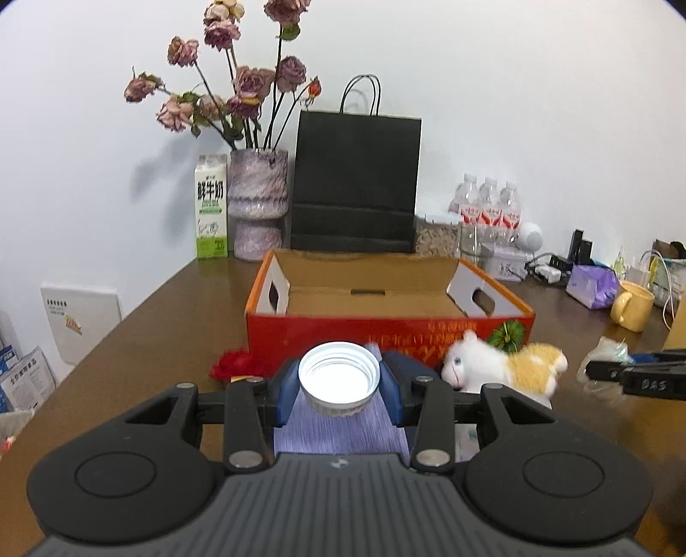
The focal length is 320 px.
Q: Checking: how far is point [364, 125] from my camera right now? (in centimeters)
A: Around 59.5 centimeters.
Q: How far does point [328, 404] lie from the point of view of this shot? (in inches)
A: The depth is 5.0 inches.
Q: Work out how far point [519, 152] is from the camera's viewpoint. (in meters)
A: Roughly 0.703 meters from the viewpoint.
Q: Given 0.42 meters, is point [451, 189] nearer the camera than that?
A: nope
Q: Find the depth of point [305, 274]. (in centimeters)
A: Its depth is about 52.1 centimeters.
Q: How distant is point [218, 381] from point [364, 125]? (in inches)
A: My estimate is 21.5 inches.
